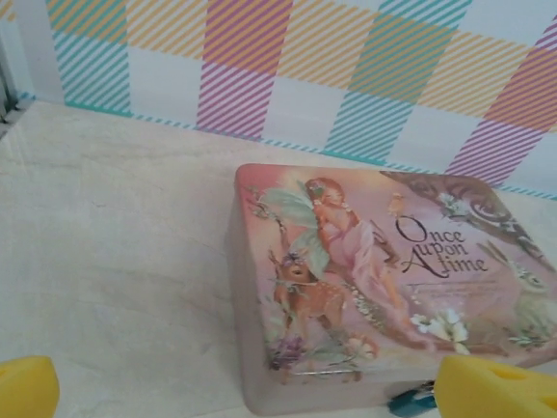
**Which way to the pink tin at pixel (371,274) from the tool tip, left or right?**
right

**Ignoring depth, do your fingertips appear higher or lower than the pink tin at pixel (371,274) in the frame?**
lower

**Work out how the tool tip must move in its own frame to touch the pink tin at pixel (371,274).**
right: 0.087 metres, down: 0.067 metres, forward: 0.152 metres

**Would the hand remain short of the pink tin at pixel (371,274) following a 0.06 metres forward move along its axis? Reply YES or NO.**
YES

